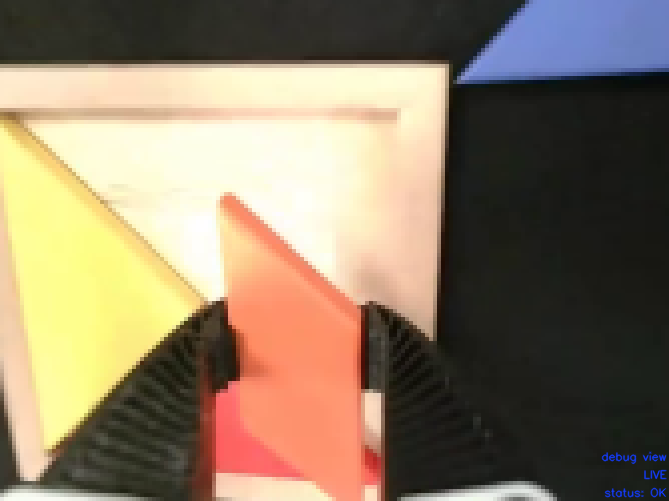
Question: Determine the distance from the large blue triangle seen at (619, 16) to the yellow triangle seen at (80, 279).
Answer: 5.8 inches

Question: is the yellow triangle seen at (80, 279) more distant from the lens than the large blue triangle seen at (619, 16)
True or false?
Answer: True

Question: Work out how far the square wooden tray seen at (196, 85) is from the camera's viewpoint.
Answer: 5.5 inches

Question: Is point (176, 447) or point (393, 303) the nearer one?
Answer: Point (176, 447)

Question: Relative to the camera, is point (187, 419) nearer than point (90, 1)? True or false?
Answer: True

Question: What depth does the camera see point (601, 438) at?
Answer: 6.4 inches

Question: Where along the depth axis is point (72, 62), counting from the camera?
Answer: 5.8 inches

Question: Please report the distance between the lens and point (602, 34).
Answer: 4.9 inches

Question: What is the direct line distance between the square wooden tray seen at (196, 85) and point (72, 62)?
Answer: 1.4 inches

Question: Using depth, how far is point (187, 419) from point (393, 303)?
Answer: 2.9 inches

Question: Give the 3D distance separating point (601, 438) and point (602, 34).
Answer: 4.2 inches

